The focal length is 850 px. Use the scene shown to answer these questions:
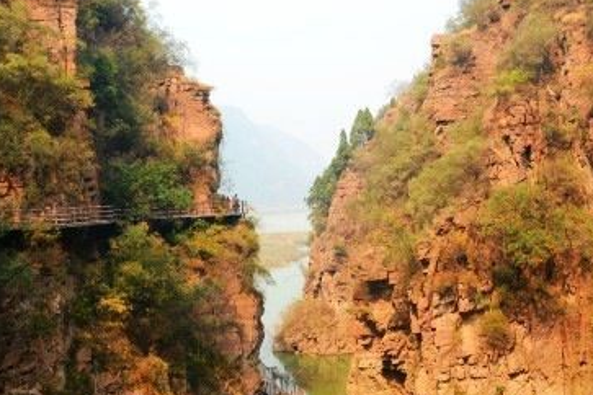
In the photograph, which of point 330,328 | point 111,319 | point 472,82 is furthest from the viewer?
point 330,328

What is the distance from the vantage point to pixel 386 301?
154 feet

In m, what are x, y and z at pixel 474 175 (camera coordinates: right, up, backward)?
(8.20, 1.02, -40.37)

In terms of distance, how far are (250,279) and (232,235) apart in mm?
3434

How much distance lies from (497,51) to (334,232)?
2665 cm

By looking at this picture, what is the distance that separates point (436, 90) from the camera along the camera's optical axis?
54.5 meters

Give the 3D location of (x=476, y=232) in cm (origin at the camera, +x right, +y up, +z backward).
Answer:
(738, -146, -3604)

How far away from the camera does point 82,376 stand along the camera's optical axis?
30767 mm

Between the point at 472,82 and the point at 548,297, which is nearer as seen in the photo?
the point at 548,297

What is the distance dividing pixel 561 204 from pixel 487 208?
2871 mm

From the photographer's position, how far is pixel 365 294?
48334 mm

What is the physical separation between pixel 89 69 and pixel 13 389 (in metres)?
17.4

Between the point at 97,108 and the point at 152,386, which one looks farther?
the point at 97,108

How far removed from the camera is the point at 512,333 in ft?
112

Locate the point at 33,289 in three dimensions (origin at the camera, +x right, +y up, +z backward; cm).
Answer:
(-900, -316, -2855)

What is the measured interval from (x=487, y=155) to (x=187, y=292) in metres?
15.2

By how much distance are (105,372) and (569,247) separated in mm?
18421

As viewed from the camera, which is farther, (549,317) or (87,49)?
(87,49)

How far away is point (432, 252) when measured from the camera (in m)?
38.0

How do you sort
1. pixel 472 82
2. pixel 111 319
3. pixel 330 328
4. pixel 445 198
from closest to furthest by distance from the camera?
pixel 111 319 → pixel 445 198 → pixel 472 82 → pixel 330 328

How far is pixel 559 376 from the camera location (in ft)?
109

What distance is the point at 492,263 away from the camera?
3497 centimetres

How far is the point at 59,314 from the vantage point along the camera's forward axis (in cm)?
3011
